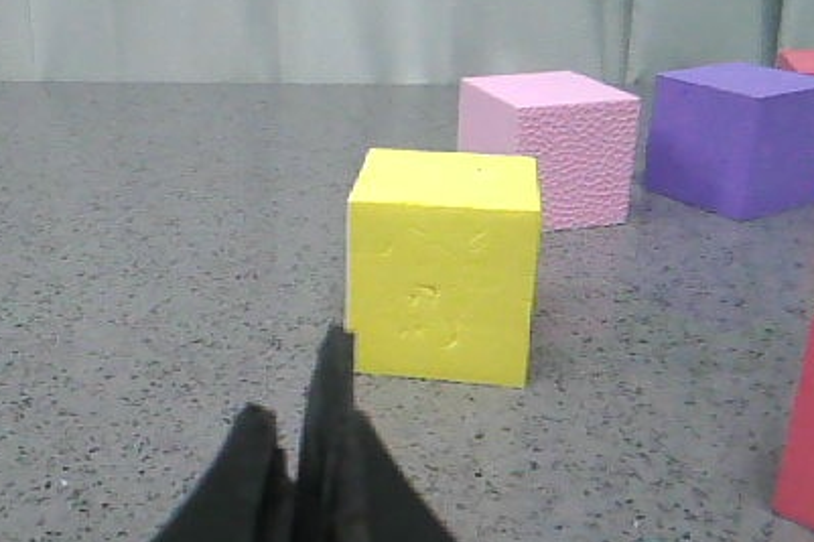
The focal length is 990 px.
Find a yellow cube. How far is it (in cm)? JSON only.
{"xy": [447, 268], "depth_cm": 31.7}
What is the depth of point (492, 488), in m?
0.276
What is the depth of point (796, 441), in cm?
25.6
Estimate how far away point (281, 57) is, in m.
0.762
